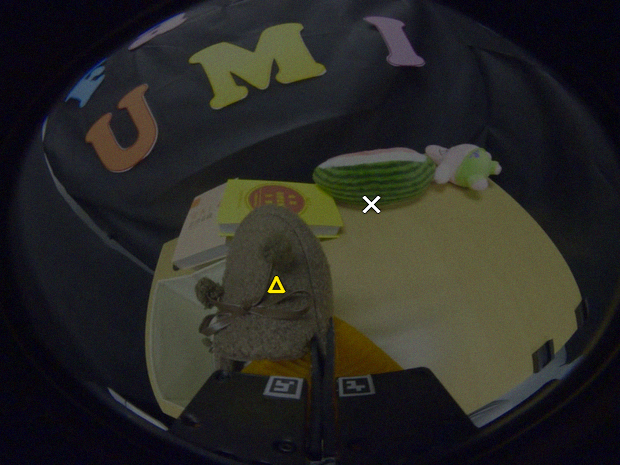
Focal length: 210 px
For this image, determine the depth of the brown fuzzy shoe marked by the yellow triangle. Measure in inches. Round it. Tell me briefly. Estimated at 5 inches.
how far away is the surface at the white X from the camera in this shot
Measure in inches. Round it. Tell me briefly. About 19 inches from the camera.
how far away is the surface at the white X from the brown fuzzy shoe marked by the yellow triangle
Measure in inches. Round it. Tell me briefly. Best guess: 16 inches.
